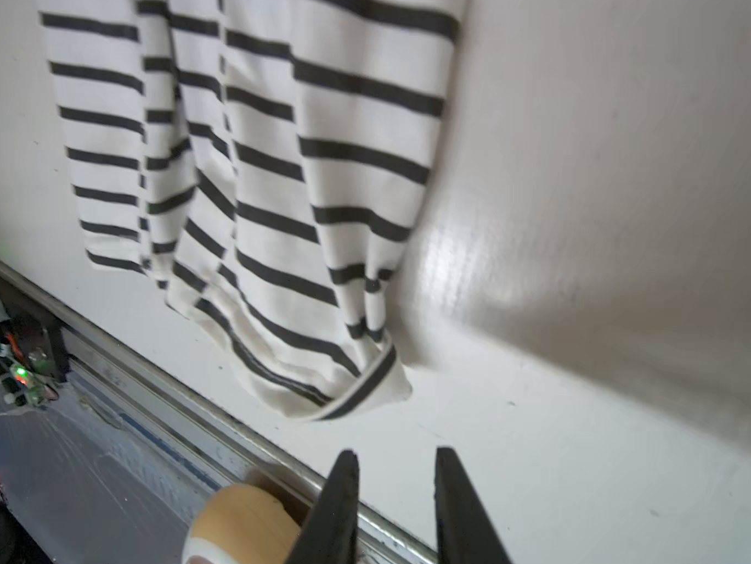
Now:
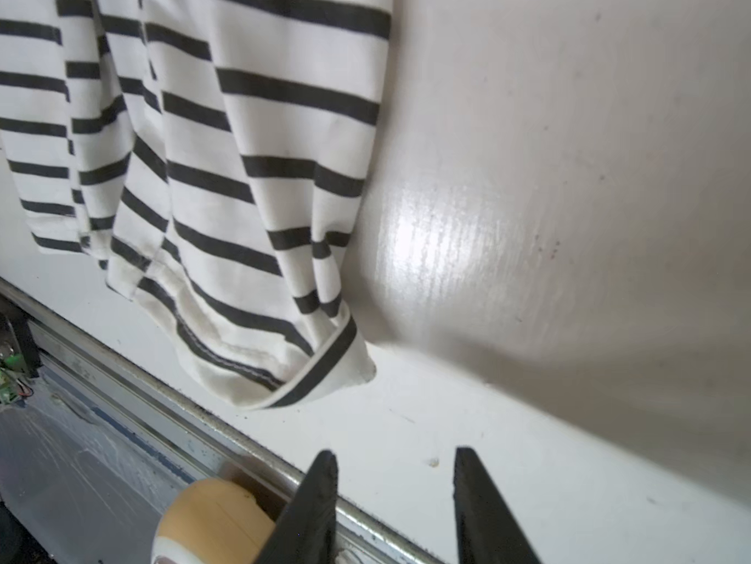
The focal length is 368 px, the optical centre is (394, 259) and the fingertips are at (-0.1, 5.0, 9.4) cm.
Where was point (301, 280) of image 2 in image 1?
[353, 310]
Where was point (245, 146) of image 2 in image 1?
[316, 199]
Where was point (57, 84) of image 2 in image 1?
[132, 125]
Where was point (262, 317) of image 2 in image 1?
[313, 339]
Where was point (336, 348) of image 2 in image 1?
[380, 370]
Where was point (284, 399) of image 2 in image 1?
[333, 413]
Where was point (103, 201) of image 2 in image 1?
[166, 228]
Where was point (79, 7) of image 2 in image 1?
[160, 64]
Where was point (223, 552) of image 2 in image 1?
[256, 553]
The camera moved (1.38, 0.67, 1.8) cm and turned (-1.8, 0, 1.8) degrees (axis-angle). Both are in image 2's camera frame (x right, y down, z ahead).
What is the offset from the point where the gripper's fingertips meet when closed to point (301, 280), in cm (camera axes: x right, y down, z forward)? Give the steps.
Same point in image 1: (353, 310)
Lens distortion: small
Without the rotation = (353, 310) rotated by (1.8, 0, -1.8) degrees = (355, 300)
Disparity in x = 355 - 301 = 54 px
Pixels from centre = 355 - 394 = -39 px
Depth = (focal length * move right - pixels from centre * move ahead) / disparity = (368 * 1.38 - (-39) * 1.8) / 54 = (507.84 - (-70.2)) / 54 = 578.04 / 54 = 10.7 cm
Right of the camera = (x - centre x) * depth / focal length = (301 - 394) * 10.7 / 368 = -2.7 cm
Down from the camera = (y - centre y) * depth / focal length = (280 - 259) * 10.7 / 368 = 0.6 cm
From the fingertips = (right, down, depth) - fingertips = (-2.7, 0.6, 10.7) - (-0.1, 5.0, 9.4) = (-2.6, -4.4, 1.3) cm
Would the fingertips close on that exact spot? no
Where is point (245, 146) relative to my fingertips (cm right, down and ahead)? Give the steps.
Same point in image 1: (316, 199)
Lens distortion: small
Without the rotation = (316, 199) rotated by (1.8, 0, -1.8) degrees = (314, 190)
Disparity in x = 314 - 245 = 69 px
Pixels from centre = 314 - 394 = -80 px
Depth = (focal length * move right - pixels from centre * move ahead) / disparity = (368 * 1.38 - (-80) * 1.8) / 69 = (507.84 - (-144)) / 69 = 651.84 / 69 = 9.4 cm
Right of the camera ~ -3.8 cm
Down from the camera ~ -2.7 cm
From the fingertips = (right, down, depth) - fingertips = (-3.8, -2.7, 9.4) - (-0.1, 5.0, 9.4) = (-3.7, -7.7, 0.0) cm
Would the fingertips close on that exact spot? no
